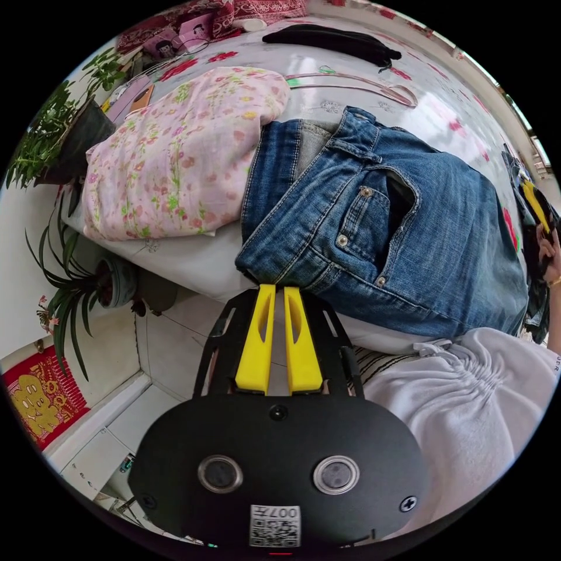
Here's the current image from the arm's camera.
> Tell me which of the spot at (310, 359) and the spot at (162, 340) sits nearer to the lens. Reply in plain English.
Of the spot at (310, 359) and the spot at (162, 340), the shallower in depth is the spot at (310, 359).
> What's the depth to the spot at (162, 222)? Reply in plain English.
The depth of the spot at (162, 222) is 0.179 m.
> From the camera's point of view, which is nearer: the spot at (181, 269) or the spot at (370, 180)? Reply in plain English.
In the comparison between the spot at (181, 269) and the spot at (370, 180), the closer to the camera is the spot at (370, 180).
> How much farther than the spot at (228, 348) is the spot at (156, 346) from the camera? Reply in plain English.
The depth of the spot at (156, 346) minus the depth of the spot at (228, 348) comes out to 1.309 m.
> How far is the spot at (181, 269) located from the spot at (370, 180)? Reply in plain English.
In the real scene, the spot at (181, 269) and the spot at (370, 180) are separated by 0.292 m, point to point.
